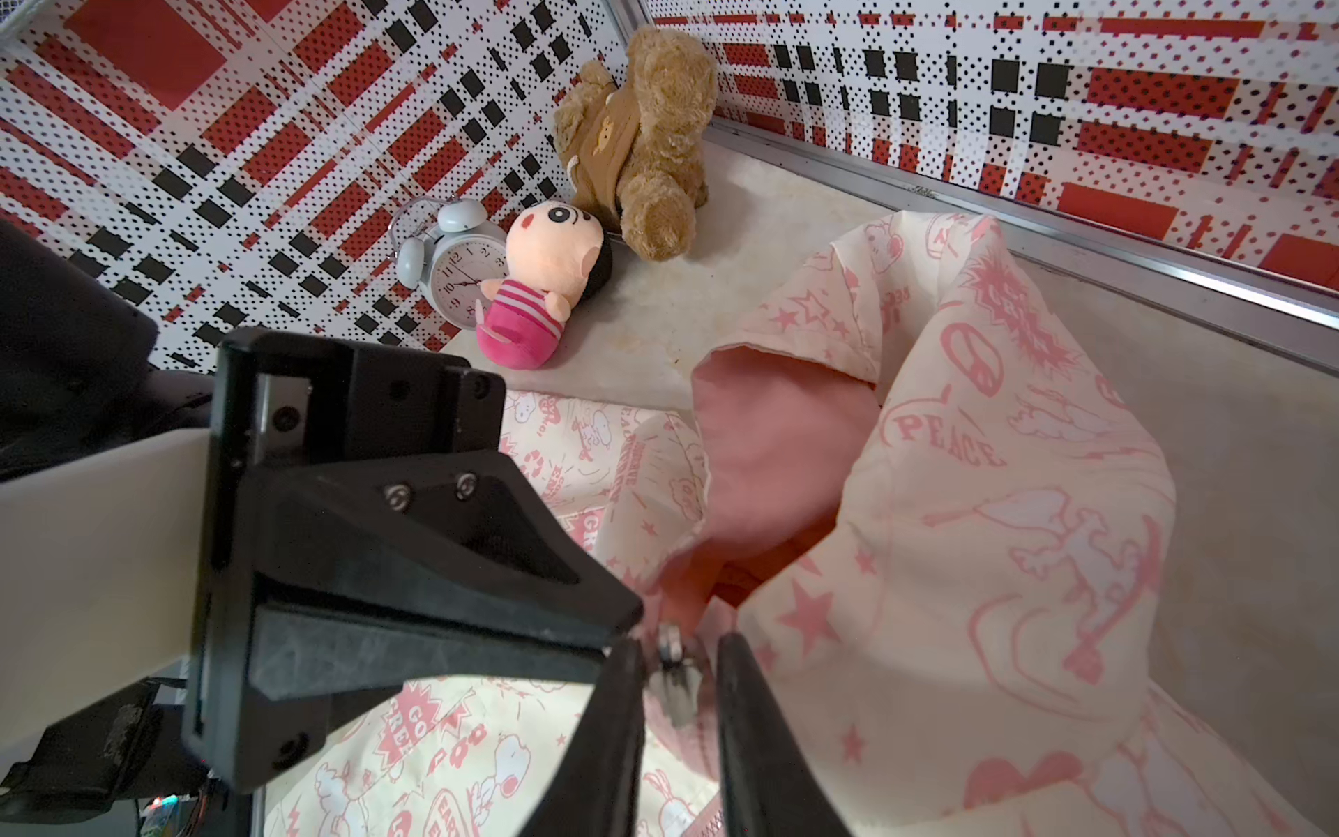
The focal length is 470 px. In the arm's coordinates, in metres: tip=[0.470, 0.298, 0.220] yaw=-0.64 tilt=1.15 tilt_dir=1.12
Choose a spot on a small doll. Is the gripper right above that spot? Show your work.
Small doll: at (560, 257)
Spot straight below the gripper: (676, 679)
Error right in the picture ≈ -0.176 m
Error up in the picture ≈ 0.374 m
Picture right, in the arm's axes = (cos(yaw), sin(yaw)) = (cos(-0.64), sin(-0.64)) = (0.802, -0.597)
Picture up, in the arm's axes = (-sin(yaw), cos(yaw)) = (0.597, 0.802)
Move = error right * picture right + error up * picture up = -0.176 * (0.802, -0.597) + 0.374 * (0.597, 0.802) = (0.082, 0.405) m
Goal = tip + move = (0.470, 0.298) + (0.082, 0.405) = (0.552, 0.703) m
Distance to move = sqrt(0.082^2 + 0.405^2) = 0.413 m
Lined up (within 0.02 m)? 0.413 >= 0.02, so no
